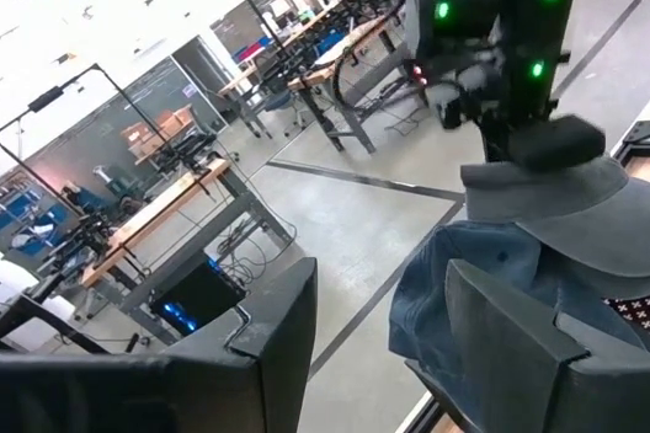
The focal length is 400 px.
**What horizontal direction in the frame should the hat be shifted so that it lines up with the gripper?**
left

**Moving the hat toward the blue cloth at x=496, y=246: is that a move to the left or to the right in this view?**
left

